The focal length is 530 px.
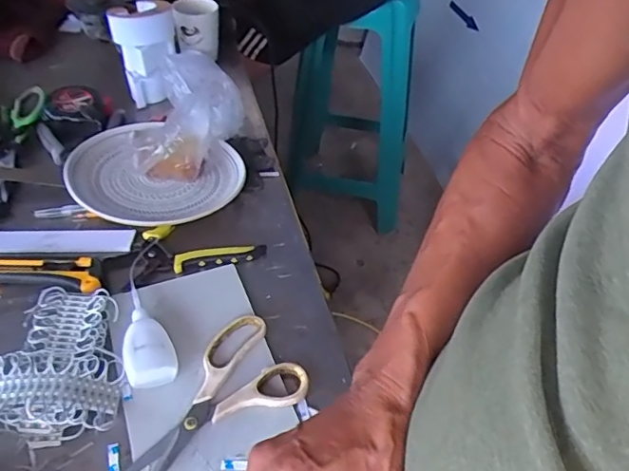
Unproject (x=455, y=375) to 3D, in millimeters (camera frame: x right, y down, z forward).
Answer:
(71, 70, 269)

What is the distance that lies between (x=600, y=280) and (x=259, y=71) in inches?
47.16

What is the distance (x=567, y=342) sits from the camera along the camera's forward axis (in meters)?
0.222

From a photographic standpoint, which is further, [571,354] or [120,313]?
[120,313]

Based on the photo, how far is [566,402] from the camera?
21.1cm

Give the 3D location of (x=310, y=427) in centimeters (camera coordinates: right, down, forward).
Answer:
(-0.2, 10.7, 29.8)

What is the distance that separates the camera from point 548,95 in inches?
12.94

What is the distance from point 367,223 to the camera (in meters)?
1.684

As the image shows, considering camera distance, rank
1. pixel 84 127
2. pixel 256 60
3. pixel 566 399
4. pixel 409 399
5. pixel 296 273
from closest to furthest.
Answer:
pixel 566 399 → pixel 409 399 → pixel 296 273 → pixel 84 127 → pixel 256 60

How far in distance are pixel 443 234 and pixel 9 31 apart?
87.5cm

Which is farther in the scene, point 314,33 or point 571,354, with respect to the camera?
point 314,33

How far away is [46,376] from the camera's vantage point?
0.452 m

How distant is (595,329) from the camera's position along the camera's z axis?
0.742 ft

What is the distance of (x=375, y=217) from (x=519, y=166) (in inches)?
52.02

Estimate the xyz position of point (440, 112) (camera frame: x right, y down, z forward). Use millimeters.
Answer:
(439, -429, 1863)

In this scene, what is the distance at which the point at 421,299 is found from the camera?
13.45 inches

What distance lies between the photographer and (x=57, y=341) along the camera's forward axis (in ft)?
1.605

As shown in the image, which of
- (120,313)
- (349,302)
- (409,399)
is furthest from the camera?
(349,302)

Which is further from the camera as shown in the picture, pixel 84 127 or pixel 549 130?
pixel 84 127

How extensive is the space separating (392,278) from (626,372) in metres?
1.413

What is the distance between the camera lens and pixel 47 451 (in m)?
0.440

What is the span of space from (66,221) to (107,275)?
11.1 centimetres

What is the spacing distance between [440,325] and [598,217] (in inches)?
4.51
